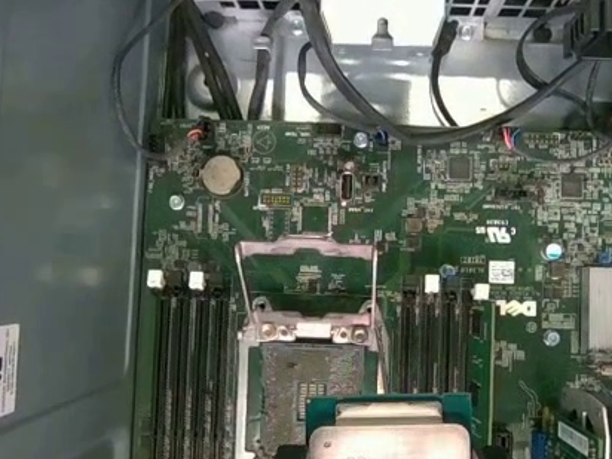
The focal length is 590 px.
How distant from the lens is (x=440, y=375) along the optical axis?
288 millimetres

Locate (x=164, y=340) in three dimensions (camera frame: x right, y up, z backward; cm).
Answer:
(-7.1, -5.6, -30.3)

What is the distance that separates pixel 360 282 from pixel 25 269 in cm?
15.4

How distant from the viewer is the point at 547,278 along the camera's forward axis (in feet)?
0.95

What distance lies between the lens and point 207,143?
0.31m

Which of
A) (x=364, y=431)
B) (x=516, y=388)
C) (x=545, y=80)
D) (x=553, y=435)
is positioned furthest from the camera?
(x=545, y=80)

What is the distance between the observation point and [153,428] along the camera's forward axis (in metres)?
0.30

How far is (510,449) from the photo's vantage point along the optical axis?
27.6 centimetres

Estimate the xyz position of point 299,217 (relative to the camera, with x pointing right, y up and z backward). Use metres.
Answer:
(-0.003, 0.006, -0.307)

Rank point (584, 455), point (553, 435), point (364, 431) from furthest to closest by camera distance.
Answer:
point (553, 435)
point (584, 455)
point (364, 431)

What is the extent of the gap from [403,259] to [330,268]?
0.04 m

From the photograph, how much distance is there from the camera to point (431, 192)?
0.987 feet

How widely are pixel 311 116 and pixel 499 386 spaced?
173 millimetres

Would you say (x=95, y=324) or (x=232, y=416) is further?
(x=232, y=416)

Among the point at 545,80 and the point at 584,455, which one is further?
the point at 545,80

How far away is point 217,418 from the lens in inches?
11.73

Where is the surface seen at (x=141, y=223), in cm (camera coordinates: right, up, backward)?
(-8.4, 0.3, -31.4)

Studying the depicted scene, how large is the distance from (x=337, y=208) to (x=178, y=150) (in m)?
0.08

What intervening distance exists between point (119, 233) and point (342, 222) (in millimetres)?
109

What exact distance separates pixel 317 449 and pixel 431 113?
0.21m

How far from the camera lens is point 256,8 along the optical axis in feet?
1.05

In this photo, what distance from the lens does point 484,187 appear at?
29.8cm

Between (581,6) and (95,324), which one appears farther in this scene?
(95,324)
